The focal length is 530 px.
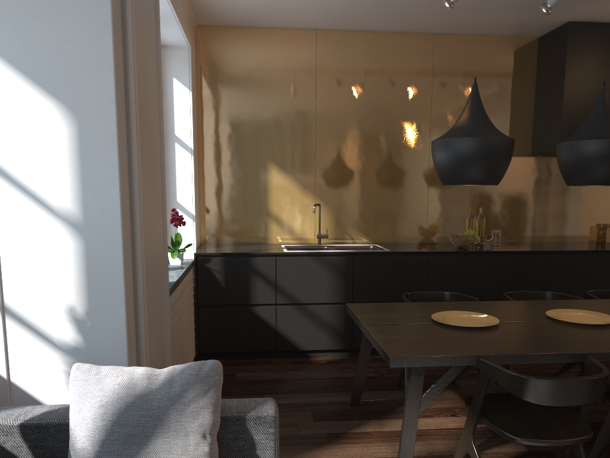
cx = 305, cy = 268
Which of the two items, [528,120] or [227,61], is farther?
[528,120]

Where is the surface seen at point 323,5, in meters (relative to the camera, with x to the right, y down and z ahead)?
(0.14, -2.03, 4.07)

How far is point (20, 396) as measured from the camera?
6.71 feet

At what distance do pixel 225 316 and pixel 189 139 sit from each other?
1.46 metres

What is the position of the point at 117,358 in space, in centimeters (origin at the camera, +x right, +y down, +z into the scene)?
(-73, 35, 206)

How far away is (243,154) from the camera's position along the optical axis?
15.6ft

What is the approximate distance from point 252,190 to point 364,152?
42.7 inches

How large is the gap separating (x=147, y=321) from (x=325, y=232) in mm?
2876

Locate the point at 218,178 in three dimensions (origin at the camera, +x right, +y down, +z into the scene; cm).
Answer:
(-78, -81, 477)

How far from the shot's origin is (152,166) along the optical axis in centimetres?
258

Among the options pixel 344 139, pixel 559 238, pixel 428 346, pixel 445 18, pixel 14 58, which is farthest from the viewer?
pixel 559 238

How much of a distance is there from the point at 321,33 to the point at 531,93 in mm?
2040

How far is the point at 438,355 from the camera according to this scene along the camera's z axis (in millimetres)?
2283

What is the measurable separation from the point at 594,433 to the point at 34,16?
3.41 metres

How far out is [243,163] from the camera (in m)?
4.77

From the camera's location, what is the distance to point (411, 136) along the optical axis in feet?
16.0

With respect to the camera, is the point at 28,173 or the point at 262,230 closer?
the point at 28,173

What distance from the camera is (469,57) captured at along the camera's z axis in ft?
15.8

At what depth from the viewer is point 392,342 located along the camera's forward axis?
8.13 feet

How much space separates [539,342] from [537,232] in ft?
9.78

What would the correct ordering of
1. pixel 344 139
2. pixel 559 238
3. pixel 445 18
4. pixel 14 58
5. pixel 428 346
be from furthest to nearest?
1. pixel 559 238
2. pixel 344 139
3. pixel 445 18
4. pixel 428 346
5. pixel 14 58

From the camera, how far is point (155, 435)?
155 cm

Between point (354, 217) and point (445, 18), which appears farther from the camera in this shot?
point (354, 217)
